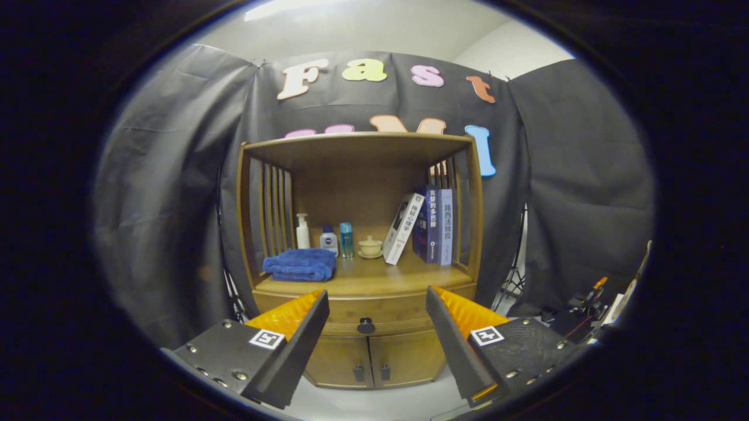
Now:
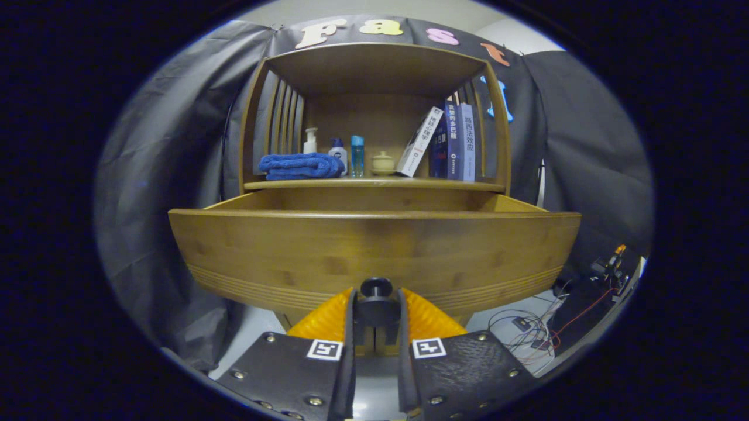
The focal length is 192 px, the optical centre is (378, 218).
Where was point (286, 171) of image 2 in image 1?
[288, 275]
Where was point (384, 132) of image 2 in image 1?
[369, 208]
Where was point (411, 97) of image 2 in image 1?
[394, 170]
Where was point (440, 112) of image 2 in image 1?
[421, 199]
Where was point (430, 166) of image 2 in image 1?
[412, 247]
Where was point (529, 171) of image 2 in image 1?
[511, 222]
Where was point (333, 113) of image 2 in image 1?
[320, 191]
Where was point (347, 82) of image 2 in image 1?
[331, 163]
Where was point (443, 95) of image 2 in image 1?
[426, 165]
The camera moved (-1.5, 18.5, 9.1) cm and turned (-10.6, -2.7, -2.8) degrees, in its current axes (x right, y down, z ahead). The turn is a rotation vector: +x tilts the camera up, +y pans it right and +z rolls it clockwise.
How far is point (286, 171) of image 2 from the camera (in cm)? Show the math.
Same point in image 1: (288, 275)
Lens distortion: too large to triangulate
Depth by eye ≈ 35.7 cm
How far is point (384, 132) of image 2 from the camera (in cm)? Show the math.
Same point in image 1: (369, 208)
Lens distortion: too large to triangulate
Depth by eye ≈ 61.8 cm
